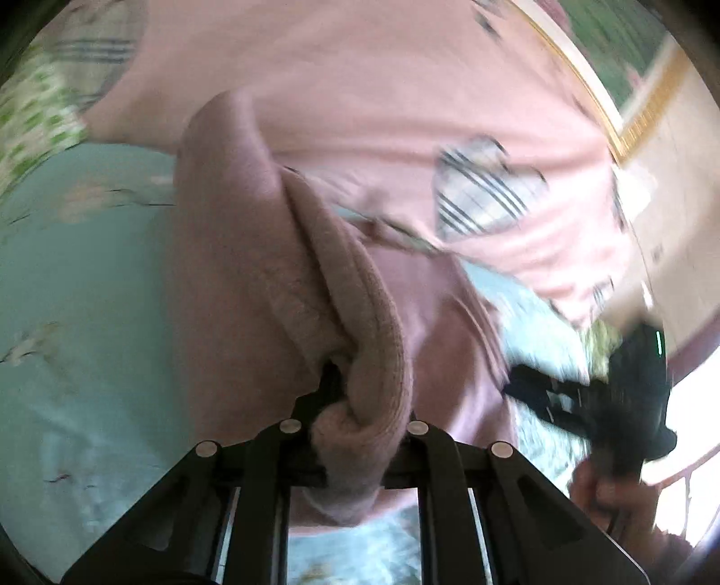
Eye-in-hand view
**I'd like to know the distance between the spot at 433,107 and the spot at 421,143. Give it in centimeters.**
5.1 centimeters

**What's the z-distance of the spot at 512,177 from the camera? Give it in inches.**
13.5 inches

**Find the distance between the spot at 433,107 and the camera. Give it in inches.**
10.1 inches

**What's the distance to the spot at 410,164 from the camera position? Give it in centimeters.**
32.3 centimeters

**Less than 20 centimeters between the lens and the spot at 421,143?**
No

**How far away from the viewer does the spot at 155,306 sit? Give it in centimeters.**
18.8 centimeters

